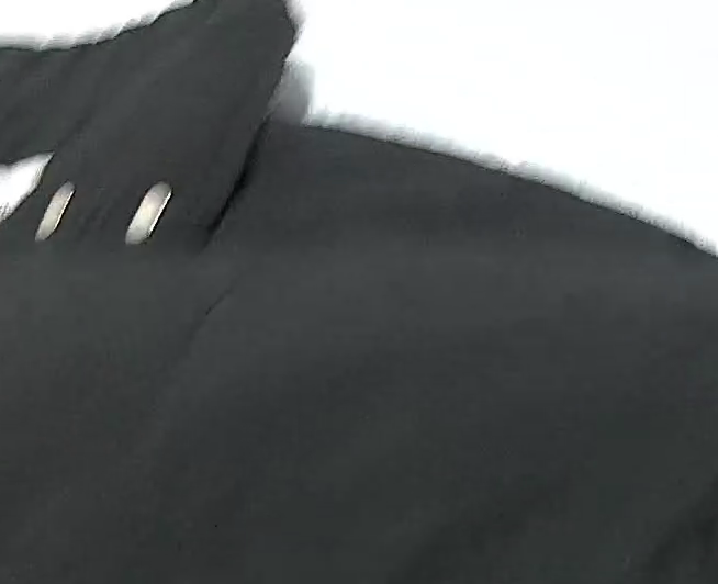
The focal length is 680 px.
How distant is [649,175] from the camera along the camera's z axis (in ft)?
0.827

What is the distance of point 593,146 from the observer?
267 mm

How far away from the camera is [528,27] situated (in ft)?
1.091

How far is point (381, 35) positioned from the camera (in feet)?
1.113

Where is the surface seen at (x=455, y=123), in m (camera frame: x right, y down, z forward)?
(0.039, -0.073, 0.284)

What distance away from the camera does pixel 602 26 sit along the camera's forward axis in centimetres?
32.9

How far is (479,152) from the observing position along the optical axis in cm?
27.0

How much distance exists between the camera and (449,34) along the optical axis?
334 mm

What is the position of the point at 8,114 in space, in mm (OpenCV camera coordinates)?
(-187, -99, 317)

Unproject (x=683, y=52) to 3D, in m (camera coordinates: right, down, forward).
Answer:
(0.159, -0.132, 0.310)

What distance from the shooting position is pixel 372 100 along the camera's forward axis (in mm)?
303

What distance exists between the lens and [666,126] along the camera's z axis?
0.272 m
